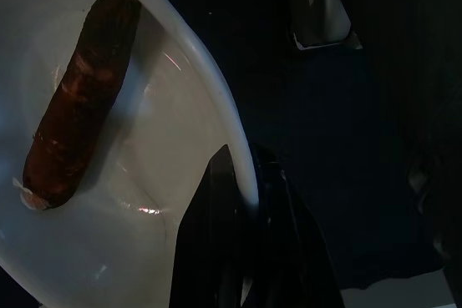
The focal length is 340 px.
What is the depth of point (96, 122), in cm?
12.7
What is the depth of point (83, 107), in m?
0.119
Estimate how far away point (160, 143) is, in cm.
13.2
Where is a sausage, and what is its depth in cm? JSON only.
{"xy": [58, 159], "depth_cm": 13.3}
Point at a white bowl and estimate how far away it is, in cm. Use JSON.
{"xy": [93, 256], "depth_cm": 14.9}
